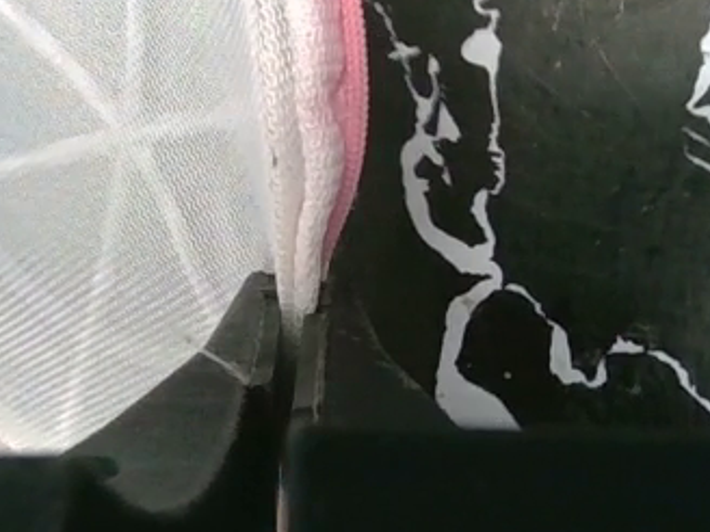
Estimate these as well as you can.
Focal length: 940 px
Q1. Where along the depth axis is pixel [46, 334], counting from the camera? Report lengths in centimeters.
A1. roughly 19.4 cm

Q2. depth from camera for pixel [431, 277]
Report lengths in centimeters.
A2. roughly 17.9 cm

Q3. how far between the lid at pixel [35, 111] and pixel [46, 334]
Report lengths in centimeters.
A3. roughly 4.6 cm

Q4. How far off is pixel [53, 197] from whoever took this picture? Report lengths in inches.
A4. roughly 7.3 in

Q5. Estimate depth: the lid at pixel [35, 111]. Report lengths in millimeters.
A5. roughly 180 mm

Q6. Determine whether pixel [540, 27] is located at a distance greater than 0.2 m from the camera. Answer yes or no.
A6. no

